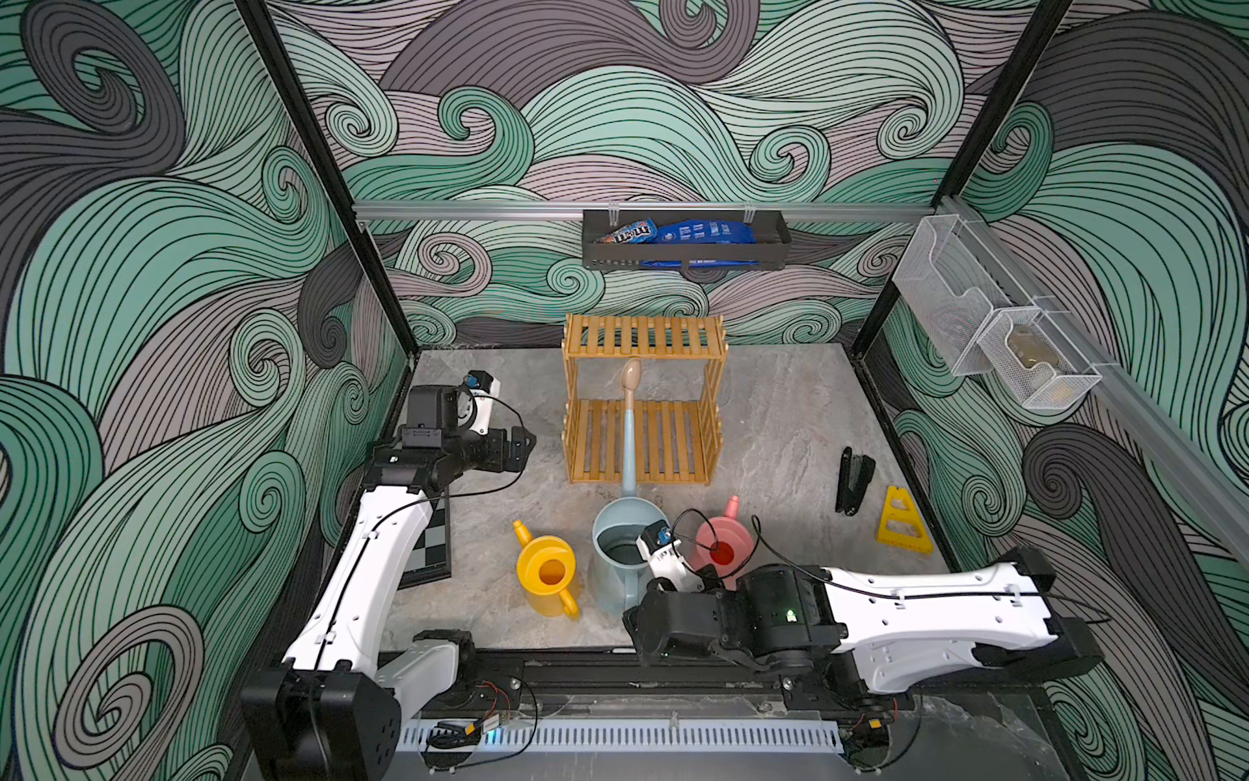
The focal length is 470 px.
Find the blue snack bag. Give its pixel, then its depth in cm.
(683, 230), 94.1 cm
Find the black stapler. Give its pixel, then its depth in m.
(856, 471), 0.976 m
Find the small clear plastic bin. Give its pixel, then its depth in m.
(1041, 366), 0.650 m
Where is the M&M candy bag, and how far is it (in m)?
(643, 232), 0.934 m
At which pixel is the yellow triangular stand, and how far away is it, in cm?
(899, 524), 92.2 cm
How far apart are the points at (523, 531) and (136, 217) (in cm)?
66.1
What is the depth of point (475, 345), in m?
1.27
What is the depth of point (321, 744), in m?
0.40
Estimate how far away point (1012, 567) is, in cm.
42.1
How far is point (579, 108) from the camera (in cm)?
84.4
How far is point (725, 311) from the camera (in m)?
1.20
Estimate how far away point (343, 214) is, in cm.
95.3
